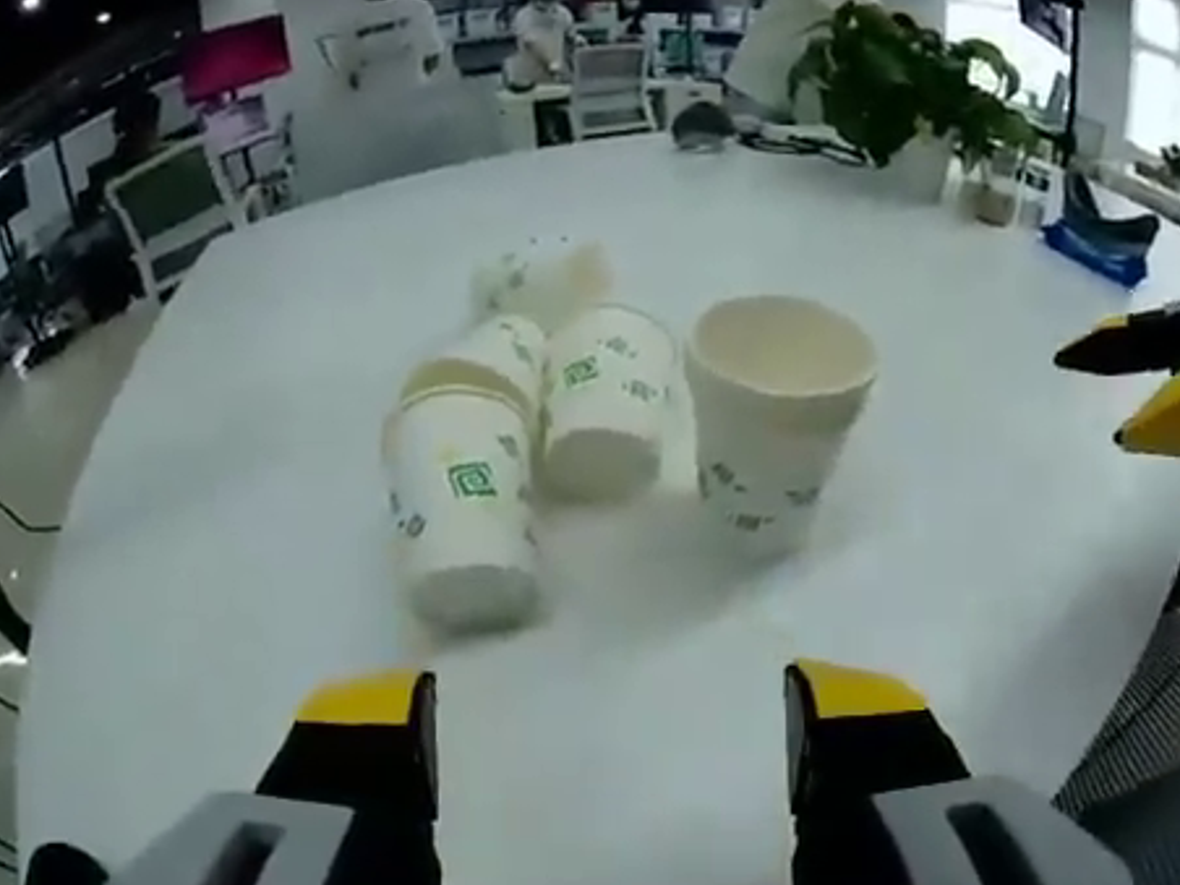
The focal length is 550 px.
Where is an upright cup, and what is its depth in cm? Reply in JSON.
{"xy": [779, 413], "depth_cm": 17.6}
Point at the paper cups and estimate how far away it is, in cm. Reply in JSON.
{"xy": [596, 413], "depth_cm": 24.2}
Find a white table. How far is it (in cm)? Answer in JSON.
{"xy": [1009, 549], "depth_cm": 22.0}
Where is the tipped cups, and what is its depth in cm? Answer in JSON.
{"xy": [465, 499], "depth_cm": 20.0}
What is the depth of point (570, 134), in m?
2.80
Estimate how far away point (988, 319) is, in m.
0.41
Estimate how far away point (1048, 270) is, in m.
0.51
